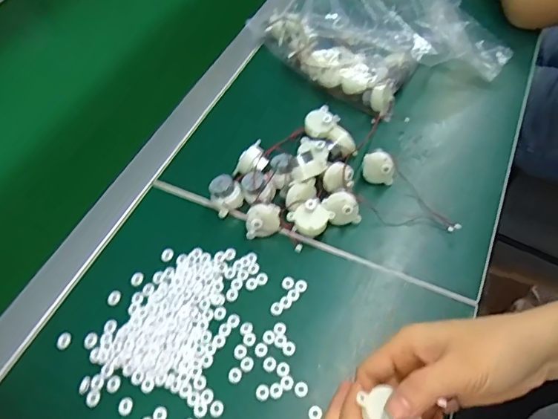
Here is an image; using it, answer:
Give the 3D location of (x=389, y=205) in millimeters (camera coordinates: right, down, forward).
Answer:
(115, -4, 475)

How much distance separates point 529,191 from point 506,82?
801mm

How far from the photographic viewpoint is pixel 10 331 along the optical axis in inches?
19.08

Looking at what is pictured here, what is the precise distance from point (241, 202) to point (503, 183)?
0.892 feet

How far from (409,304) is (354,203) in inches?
4.20

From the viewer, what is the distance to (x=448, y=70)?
60.8 cm

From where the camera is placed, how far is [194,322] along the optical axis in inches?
15.87

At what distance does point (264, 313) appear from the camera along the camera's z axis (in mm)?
410

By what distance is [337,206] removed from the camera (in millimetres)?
445

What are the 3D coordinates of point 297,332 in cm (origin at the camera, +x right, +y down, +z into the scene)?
(1.7, 10.7, 39.9)

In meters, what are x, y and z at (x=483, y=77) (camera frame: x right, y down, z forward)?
(0.259, -0.167, 0.579)

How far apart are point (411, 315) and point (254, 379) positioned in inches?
5.91

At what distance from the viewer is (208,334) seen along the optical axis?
1.309 ft

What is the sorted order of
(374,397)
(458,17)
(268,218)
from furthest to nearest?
(458,17) > (268,218) > (374,397)

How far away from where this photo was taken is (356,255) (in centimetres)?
44.2

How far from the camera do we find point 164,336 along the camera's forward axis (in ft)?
1.282

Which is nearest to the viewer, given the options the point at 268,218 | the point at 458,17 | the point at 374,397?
the point at 374,397

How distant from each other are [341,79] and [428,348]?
0.341 m

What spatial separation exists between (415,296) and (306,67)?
1.012 ft

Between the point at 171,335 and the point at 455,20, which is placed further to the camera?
the point at 455,20

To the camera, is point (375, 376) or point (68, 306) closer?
point (375, 376)

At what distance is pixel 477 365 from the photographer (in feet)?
0.958
